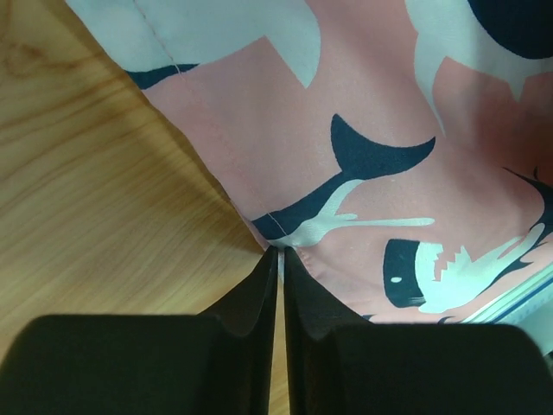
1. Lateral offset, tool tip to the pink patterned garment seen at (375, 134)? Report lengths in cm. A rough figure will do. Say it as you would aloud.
Right three centimetres.
